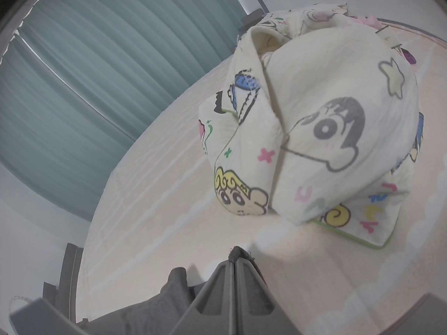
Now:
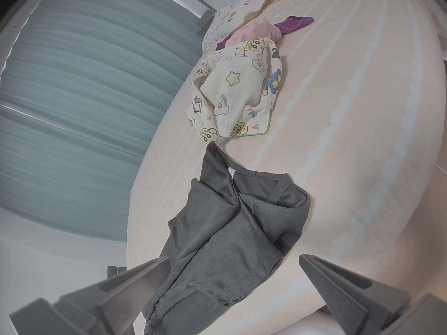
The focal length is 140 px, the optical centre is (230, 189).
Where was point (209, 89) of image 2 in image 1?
[297, 68]
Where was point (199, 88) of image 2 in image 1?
[262, 55]
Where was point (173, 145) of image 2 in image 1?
[165, 146]
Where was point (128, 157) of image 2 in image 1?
[118, 134]
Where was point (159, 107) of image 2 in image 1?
[170, 92]
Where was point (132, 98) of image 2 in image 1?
[146, 73]
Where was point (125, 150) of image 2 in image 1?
[119, 127]
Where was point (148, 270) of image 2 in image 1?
on the gripper
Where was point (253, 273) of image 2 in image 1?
out of view
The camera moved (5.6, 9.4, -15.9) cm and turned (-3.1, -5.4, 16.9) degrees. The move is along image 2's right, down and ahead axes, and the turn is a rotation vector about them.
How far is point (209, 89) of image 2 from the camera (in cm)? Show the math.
Same point in image 1: (297, 68)
Lens distortion: too large to triangulate
Depth: about 20.8 cm
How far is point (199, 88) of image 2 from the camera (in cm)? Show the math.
Same point in image 1: (262, 55)
Lens distortion: too large to triangulate
Depth: about 21.9 cm
